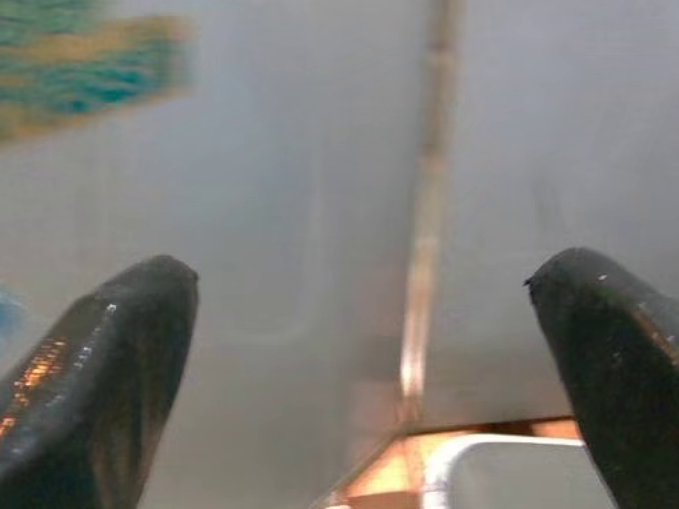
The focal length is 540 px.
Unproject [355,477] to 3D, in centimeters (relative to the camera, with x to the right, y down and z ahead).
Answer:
(2.5, 35.5, 86.8)

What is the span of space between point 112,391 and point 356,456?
0.84 m

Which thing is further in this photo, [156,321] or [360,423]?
[360,423]

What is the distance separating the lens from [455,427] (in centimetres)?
86.7

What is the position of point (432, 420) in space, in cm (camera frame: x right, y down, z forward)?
(14.6, 25.9, 85.5)

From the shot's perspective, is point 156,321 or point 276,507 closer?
point 156,321

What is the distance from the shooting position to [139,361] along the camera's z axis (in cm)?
7.5

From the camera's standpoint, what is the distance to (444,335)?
0.76 meters

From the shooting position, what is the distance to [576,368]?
8.7cm

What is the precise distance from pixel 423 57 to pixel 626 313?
465mm

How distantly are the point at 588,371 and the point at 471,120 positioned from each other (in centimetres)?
48.7

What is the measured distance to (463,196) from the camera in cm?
59.4

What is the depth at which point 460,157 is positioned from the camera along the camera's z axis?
22.19 inches

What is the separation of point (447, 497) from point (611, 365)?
458 mm

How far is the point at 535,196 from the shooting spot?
1.960ft

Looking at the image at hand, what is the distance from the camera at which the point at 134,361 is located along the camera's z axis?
73mm

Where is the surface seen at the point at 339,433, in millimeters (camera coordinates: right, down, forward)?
(0, 269, 819)

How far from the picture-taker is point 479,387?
819 millimetres

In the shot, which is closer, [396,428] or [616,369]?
[616,369]

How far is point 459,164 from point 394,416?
0.45 m

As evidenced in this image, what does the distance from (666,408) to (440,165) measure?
51.8 cm

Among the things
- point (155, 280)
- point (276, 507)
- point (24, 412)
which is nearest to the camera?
point (24, 412)

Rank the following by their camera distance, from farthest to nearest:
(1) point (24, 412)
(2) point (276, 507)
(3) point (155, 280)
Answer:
(2) point (276, 507)
(3) point (155, 280)
(1) point (24, 412)
